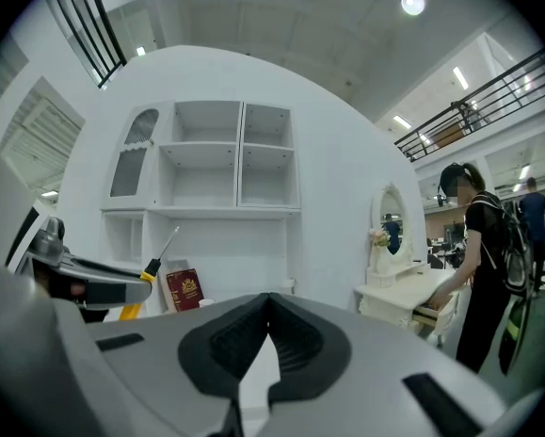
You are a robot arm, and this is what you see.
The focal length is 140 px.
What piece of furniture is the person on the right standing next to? A white vanity table with a mirror
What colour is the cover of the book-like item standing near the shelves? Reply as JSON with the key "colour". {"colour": "dark red"}
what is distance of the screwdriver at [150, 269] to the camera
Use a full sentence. The photo places the screwdriver at [150, 269] at a depth of 133mm.
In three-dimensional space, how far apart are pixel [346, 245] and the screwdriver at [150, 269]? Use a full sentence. The 3D distance between pixel [346, 245] and the screwdriver at [150, 269] comes to 1081mm.
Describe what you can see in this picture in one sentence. A robot gripper faces a white shelving unit against a white wall, with a tool with a yellow and black handle and a dark red book-like item to the left, and a person in a black cap with a backpack at a white vanity table on the right.
